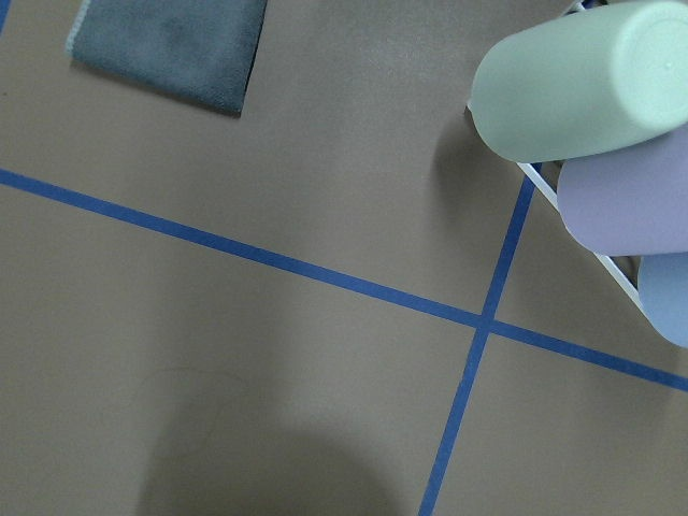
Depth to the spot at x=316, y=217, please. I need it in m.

About 0.358 m

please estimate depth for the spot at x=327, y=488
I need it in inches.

About 14.3 in

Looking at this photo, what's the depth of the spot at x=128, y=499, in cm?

About 35.9 cm

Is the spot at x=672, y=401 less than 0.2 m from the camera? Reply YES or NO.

NO

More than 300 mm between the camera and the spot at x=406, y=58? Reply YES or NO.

YES

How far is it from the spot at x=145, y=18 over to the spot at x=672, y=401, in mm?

About 469 mm

